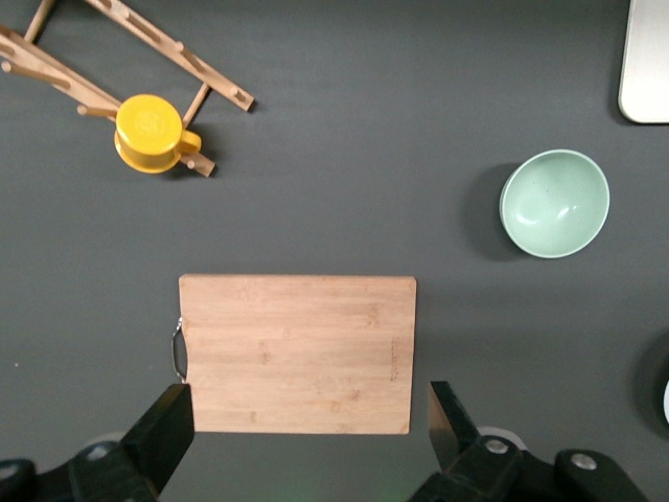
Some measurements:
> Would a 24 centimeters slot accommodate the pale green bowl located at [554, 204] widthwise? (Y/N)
Y.
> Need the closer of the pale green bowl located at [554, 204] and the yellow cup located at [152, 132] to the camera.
The yellow cup.
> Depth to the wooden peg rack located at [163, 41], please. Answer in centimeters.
48.2 centimeters.
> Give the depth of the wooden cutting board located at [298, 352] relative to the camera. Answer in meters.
0.585 meters.
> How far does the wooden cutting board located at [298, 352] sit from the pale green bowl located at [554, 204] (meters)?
0.412 meters.
